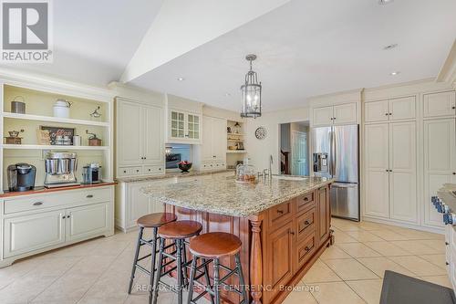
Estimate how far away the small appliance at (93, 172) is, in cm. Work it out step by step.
Endpoints: (91, 163), (91, 183)
Real size ≈ 31.3 cm
Size in pixels = 183 - 163 = 20 px
Focal length ≈ 210 px
Depth = focal length × real size / size in pixels = 210 × 31.3 / 20 = 328.6 cm
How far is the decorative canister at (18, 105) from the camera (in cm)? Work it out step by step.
Endpoints: (18, 95), (18, 113)
Real size ≈ 22.7 cm
Size in pixels = 113 - 95 = 18 px
Depth = focal length × real size / size in pixels = 210 × 22.7 / 18 = 264.8 cm
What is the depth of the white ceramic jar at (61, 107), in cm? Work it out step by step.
Endpoints: (62, 98), (62, 118)
Real size ≈ 27.3 cm
Size in pixels = 118 - 98 = 20 px
Depth = focal length × real size / size in pixels = 210 × 27.3 / 20 = 286.6 cm
